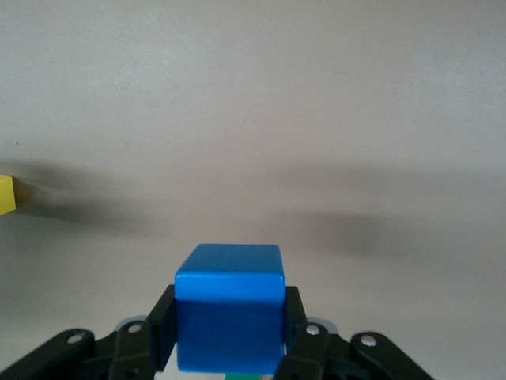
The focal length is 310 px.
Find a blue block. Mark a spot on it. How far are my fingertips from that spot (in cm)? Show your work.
Where the fingertips would meet: pixel (234, 302), depth ≈ 16.4 cm
Blue block: pixel (229, 286), depth ≈ 13.3 cm
Forward = object depth − fingertip depth = 13.3 − 16.4 = -3.1 cm
Right of the fingertips ≈ 0.0 cm
Down from the fingertips ≈ -1.8 cm
Straight-line distance = √(forward² + right² + down²) = √((-3.1)² + 0.0² + (-1.8)²) = 3.6 cm
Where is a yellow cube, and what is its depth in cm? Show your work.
Location: (8, 201)
Opposite edges: (7, 176), (7, 211)
Span in the image = 211 − 176 = 35 px
Real span ≈ 4.9 cm
Depth = focal length × real span ÷ span in the image = 310 × 4.9 ÷ 35 = 43.4 cm
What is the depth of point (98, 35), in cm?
36.9
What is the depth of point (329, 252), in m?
0.421
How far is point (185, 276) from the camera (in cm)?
13.4
